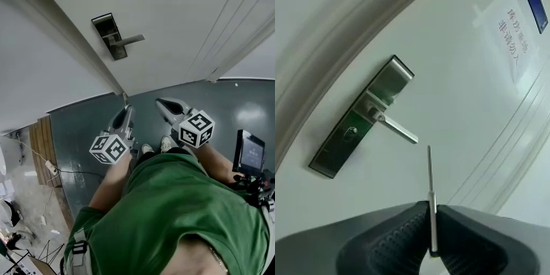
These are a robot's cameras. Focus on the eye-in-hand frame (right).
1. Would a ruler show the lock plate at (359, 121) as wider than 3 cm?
Yep.
